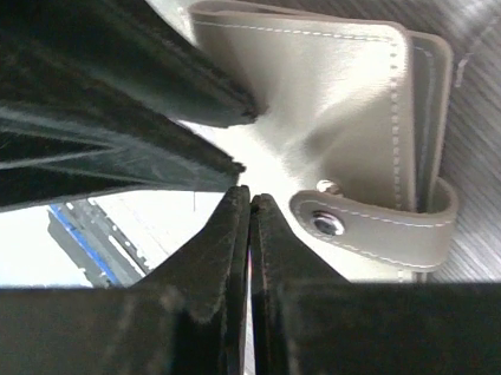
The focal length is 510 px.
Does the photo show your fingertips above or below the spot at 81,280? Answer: above
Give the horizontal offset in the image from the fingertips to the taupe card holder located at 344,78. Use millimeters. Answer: 24 mm right
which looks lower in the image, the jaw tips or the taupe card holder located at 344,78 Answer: the jaw tips
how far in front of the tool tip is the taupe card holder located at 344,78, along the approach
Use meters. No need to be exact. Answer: 0.01 m
